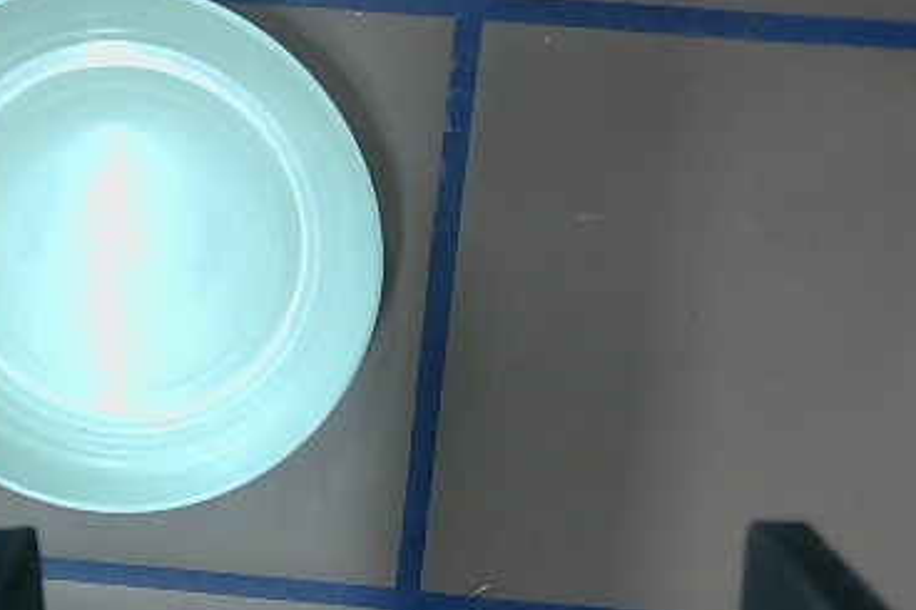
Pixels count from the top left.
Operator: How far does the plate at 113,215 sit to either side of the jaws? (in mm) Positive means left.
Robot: 90
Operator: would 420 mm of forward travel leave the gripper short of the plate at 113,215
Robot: No
